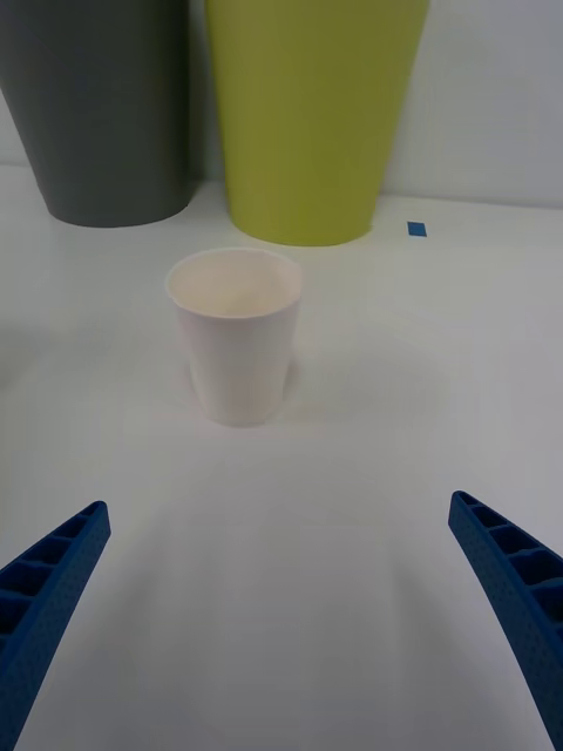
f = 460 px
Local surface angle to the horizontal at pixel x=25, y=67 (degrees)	74 deg
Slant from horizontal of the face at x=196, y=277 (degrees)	73 deg
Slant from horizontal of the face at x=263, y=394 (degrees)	82 deg
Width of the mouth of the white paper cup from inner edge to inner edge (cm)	6.2 cm
